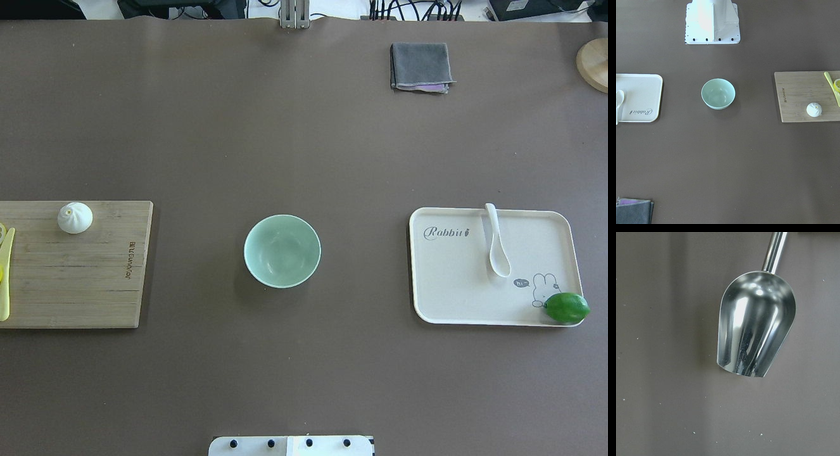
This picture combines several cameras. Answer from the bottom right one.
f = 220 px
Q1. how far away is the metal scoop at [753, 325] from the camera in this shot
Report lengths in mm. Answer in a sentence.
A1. Seen from the camera, the metal scoop at [753, 325] lies at a depth of 297 mm.

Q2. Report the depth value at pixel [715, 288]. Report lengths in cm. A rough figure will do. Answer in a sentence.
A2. Pixel [715, 288] lies at roughly 32 cm from the camera.

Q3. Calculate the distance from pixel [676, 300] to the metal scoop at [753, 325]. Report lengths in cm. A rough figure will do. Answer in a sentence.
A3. Taking depth into account, pixel [676, 300] and the metal scoop at [753, 325] are 12 cm apart.

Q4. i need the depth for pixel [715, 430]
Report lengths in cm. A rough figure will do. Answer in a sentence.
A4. Looking through the camera, pixel [715, 430] is about 34 cm away.

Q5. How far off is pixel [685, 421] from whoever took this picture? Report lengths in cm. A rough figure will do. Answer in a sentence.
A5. From where the picture was taken, pixel [685, 421] is about 34 cm away.

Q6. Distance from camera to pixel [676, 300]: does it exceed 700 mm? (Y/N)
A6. N.

